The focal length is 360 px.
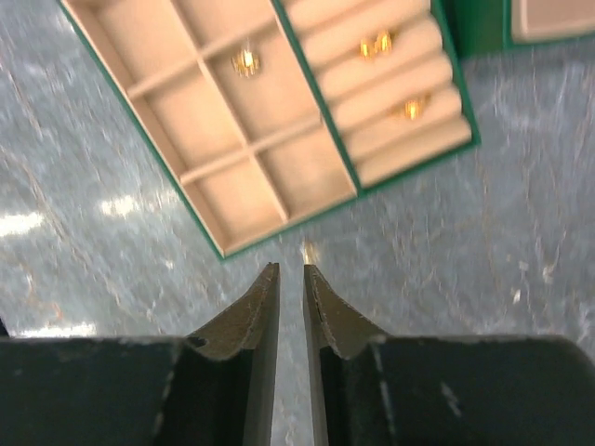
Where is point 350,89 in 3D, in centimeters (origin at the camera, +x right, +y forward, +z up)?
(2.7, 17.8, 6.6)

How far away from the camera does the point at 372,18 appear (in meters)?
0.167

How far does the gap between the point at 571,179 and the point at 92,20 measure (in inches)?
10.88

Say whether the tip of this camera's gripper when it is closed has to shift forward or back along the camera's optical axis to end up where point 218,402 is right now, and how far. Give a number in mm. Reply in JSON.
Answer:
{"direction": "back", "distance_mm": 98}

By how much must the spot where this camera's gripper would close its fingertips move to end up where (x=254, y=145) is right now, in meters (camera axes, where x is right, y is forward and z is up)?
(-0.019, 0.035, 0.060)

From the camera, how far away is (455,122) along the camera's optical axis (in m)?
0.185

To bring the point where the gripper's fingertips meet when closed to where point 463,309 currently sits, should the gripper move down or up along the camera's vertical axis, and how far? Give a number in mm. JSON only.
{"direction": "down", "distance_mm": 39}

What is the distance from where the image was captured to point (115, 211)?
0.719 feet

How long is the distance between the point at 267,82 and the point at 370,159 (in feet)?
0.219

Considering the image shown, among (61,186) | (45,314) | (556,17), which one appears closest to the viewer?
(556,17)

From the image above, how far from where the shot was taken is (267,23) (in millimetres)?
168

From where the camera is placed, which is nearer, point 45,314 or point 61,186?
point 61,186

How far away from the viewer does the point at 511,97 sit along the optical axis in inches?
7.87

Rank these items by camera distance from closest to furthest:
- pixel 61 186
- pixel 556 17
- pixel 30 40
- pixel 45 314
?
pixel 556 17, pixel 30 40, pixel 61 186, pixel 45 314

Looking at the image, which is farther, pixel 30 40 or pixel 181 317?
pixel 181 317

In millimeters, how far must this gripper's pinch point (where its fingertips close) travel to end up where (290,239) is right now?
80

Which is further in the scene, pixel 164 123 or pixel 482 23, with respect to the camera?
pixel 164 123

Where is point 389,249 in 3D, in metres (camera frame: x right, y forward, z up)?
(0.059, 0.232, -0.016)

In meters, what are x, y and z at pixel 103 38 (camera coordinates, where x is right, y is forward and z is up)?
(-0.093, 0.175, 0.090)

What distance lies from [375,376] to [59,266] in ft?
0.829

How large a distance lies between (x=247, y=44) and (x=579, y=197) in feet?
0.708

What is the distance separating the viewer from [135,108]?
17.8cm

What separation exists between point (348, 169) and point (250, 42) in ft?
0.259

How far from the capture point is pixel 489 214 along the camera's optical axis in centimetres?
22.5

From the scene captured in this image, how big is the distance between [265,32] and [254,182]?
7.7cm

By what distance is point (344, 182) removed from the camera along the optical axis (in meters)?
0.200

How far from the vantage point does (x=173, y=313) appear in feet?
0.808
